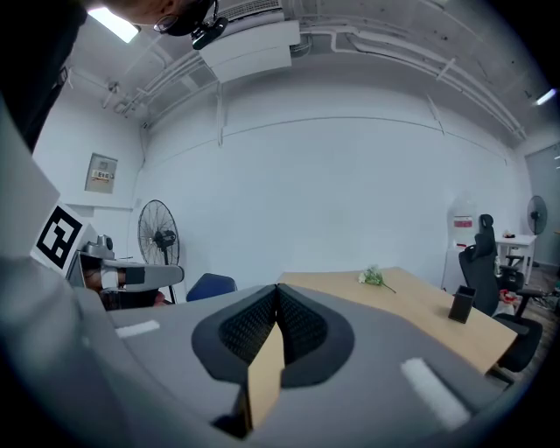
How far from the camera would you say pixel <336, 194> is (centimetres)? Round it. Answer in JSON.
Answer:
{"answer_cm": 101}
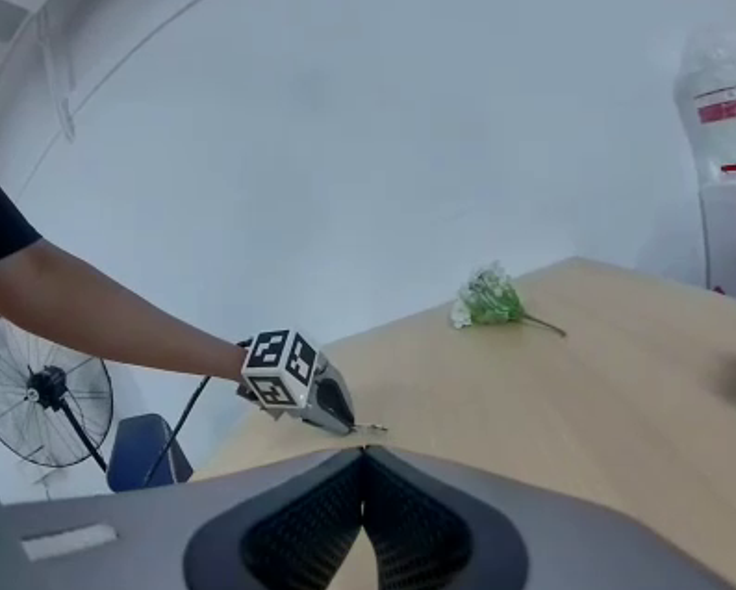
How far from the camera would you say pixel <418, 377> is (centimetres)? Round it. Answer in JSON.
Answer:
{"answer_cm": 49}
